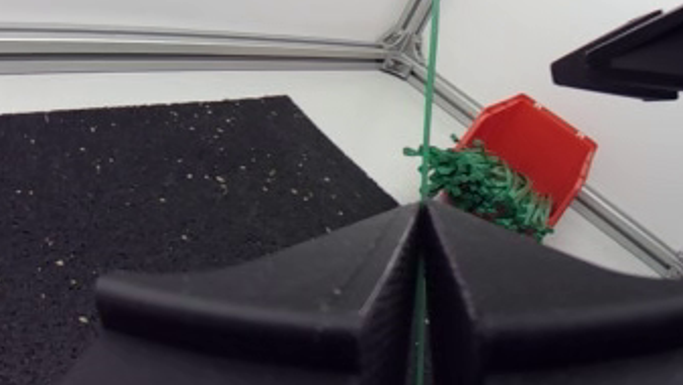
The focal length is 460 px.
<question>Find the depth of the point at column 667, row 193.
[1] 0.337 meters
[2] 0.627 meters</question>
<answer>[2]</answer>
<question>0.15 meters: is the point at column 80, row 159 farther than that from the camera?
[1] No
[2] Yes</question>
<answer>[2]</answer>
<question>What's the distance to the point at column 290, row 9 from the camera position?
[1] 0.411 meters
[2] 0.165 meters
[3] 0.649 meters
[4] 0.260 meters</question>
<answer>[3]</answer>
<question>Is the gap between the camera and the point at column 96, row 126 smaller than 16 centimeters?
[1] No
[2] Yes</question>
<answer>[1]</answer>
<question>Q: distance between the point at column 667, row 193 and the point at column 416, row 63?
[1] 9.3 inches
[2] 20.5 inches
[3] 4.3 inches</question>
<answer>[2]</answer>
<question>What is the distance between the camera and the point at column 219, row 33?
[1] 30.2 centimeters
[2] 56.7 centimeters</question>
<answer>[2]</answer>
